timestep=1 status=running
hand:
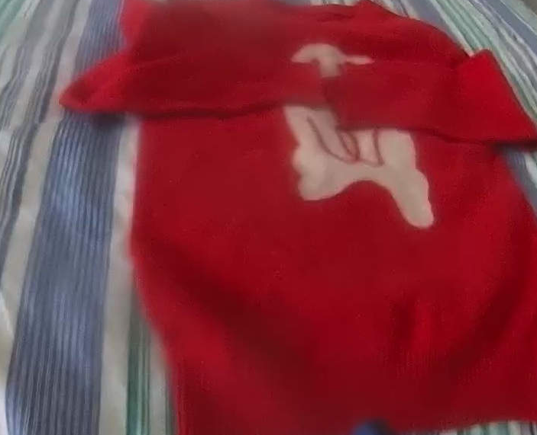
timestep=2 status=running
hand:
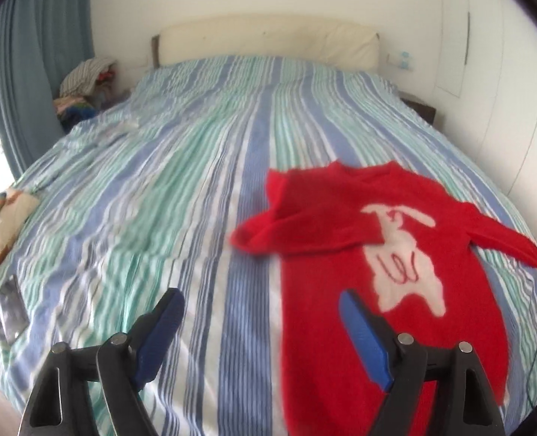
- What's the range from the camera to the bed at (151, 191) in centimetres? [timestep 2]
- ~41.2 centimeters
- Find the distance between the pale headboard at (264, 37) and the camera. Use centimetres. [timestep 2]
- ~124.1 centimeters
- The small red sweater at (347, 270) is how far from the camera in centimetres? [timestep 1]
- ~30.2 centimeters
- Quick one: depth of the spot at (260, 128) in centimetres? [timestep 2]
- ~64.3 centimeters
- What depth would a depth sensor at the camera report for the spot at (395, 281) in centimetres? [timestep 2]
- ~26.3 centimeters
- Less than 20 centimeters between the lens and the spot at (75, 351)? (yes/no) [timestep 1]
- No
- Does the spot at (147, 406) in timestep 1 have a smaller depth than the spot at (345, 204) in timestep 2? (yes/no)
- Yes
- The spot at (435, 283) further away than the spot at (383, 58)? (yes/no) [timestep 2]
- No
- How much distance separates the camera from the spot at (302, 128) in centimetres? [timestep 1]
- ~38.5 centimeters
